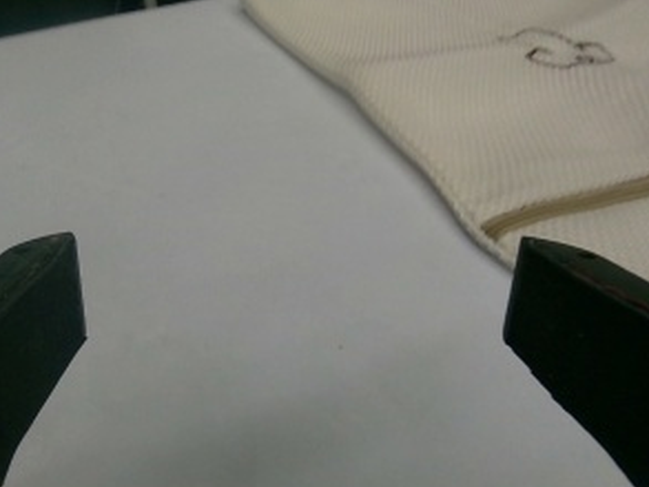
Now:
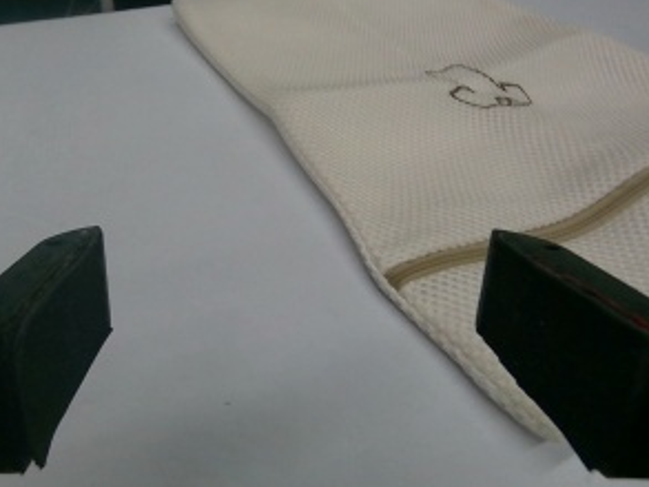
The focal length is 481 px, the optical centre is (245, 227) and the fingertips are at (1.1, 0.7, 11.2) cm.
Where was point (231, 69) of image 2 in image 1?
[302, 47]
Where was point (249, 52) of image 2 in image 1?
[317, 30]
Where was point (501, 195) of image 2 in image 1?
[592, 150]
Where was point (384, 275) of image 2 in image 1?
[479, 228]
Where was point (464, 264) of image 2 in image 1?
[561, 215]
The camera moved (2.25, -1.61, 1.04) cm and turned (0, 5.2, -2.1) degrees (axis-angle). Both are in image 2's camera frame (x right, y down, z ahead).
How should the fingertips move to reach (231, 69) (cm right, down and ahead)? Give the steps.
Same point in image 1: (302, 47)
Lens distortion: small
Corrected for the turn = (302, 47) rotated by (0, -5.2, 2.1) degrees = (265, 50)
Disparity in x = 265 − 231 = 34 px
Pixels from centre = 265 − 245 = 20 px
Depth = (focal length × move right − pixels from centre × move ahead) / disparity = (481 × 2.25 − 20 × 1.04) / 34 = (1082.25 − 20.8) / 34 = 1061.45 / 34 = 31.2 cm
Right of the camera = (x − centre x) × depth / focal length = (231 − 245) × 31.2 / 481 = -0.9 cm
Down from the camera = (y − centre y) × depth / focal length = (69 − 227) × 31.2 / 481 = -10.2 cm
From the fingertips = (right, down, depth) − fingertips = (-0.9, -10.2, 31.2) − (1.1, 0.7, 11.2) = (-2.0, -10.9, 20.0) cm
Would closing now pinch that exact spot? no
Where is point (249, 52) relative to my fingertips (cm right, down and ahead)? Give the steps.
Same point in image 1: (317, 30)
Lens distortion: small
Corrected for the turn = (317, 30) rotated by (0, -5.2, 2.1) degrees = (280, 34)
Disparity in x = 280 − 249 = 31 px
Pixels from centre = 280 − 245 = 35 px
Depth = (focal length × move right − pixels from centre × move ahead) / disparity = (481 × 2.25 − 35 × 1.04) / 31 = (1082.25 − 36.4) / 31 = 1045.85 / 31 = 33.7 cm
Right of the camera = (x − centre x) × depth / focal length = (249 − 245) × 33.7 / 481 = 0.3 cm
Down from the camera = (y − centre y) × depth / focal length = (52 − 227) × 33.7 / 481 = -12.3 cm
From the fingertips = (right, down, depth) − fingertips = (0.3, -12.3, 33.7) − (1.1, 0.7, 11.2) = (-0.8, -13.0, 22.5) cm
Would closing now pinch that exact spot? no
